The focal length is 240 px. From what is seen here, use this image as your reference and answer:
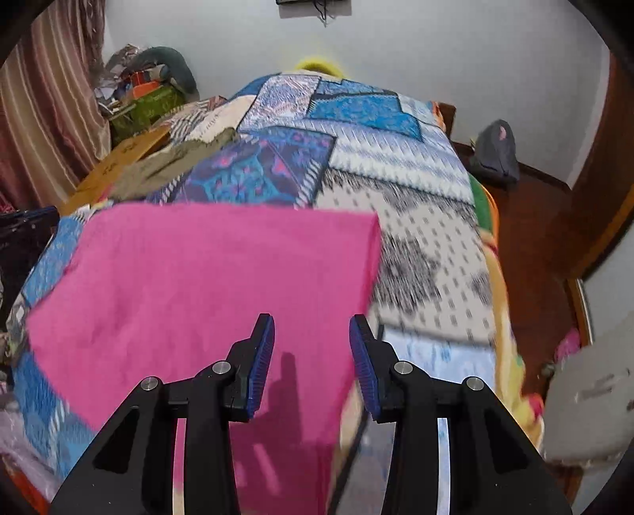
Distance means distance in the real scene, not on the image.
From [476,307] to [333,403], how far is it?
0.181 meters

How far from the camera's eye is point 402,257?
10.18 inches

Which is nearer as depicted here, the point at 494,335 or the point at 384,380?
the point at 384,380

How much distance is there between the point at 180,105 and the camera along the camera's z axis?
137.7cm

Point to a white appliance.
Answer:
[591,408]

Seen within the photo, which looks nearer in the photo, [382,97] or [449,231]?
[449,231]

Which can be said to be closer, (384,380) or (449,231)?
(384,380)

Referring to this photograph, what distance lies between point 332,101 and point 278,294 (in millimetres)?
566

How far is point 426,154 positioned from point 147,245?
0.410 m

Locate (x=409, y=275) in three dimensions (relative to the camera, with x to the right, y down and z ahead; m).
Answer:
(0.105, 0.014, 0.243)

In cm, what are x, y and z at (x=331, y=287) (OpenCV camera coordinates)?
(1.8, 2.0, 20.1)

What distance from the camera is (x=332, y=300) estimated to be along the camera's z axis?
0.194 metres

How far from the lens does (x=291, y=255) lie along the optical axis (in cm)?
21.1

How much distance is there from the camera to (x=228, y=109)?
58.8 cm

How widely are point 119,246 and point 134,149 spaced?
0.806 m

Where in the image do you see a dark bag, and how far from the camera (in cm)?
(495,155), 100.9 cm

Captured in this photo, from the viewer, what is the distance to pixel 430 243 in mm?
267

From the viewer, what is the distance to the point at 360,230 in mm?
247

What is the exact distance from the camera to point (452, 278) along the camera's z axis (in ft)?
0.777
